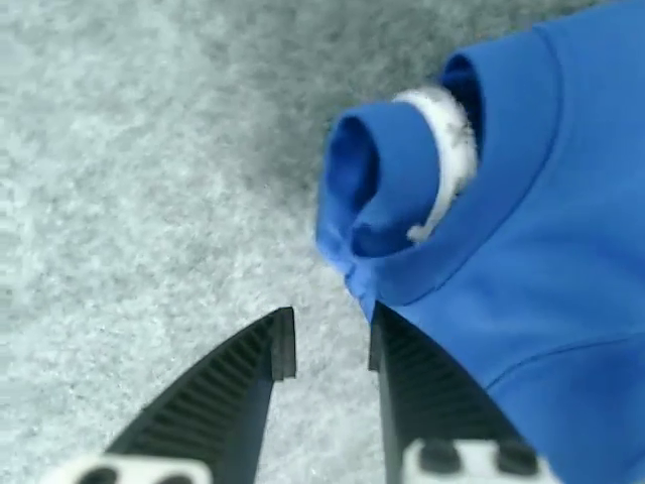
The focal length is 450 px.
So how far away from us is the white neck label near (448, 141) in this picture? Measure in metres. The depth is 0.118 m.
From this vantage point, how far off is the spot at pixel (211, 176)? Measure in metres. 0.143 m, roughly.
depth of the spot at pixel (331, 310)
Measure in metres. Around 0.164 m.
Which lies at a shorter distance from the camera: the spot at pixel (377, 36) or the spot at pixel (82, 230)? The spot at pixel (377, 36), I think.
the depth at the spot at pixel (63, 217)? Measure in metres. The camera is 0.147 m from the spot at pixel (63, 217).
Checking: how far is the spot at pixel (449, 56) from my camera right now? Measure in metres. Maybe 0.127 m.
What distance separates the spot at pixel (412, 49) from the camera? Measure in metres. I'd estimate 0.131 m.
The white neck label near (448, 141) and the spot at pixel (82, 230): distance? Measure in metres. About 0.118 m.
